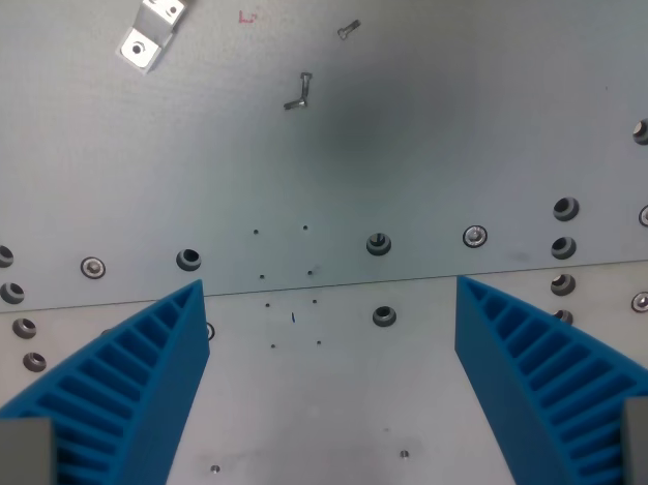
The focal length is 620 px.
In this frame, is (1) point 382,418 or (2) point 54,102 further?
(1) point 382,418

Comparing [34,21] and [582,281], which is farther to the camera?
[582,281]

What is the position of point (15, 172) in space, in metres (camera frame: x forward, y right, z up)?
(0.342, -0.167, 0.038)

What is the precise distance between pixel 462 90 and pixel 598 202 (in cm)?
10.3

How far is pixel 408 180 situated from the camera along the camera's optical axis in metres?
0.348

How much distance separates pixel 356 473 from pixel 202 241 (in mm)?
196

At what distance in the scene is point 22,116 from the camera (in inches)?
12.97

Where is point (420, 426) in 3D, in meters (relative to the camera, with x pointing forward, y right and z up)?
(0.415, 0.064, -0.122)

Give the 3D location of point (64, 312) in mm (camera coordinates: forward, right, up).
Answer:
(376, -155, -42)

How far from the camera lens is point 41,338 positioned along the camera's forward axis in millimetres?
383

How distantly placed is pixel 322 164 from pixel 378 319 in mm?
104

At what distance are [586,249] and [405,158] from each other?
121 millimetres

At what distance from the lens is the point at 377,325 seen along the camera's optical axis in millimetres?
385

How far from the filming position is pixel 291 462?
1.396 feet

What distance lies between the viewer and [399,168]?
0.344 metres

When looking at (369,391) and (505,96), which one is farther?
(369,391)

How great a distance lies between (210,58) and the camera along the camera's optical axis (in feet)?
1.049

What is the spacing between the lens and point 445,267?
369 millimetres

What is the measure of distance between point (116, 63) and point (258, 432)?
0.245m

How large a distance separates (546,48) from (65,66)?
0.243 metres

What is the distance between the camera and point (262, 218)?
356 mm
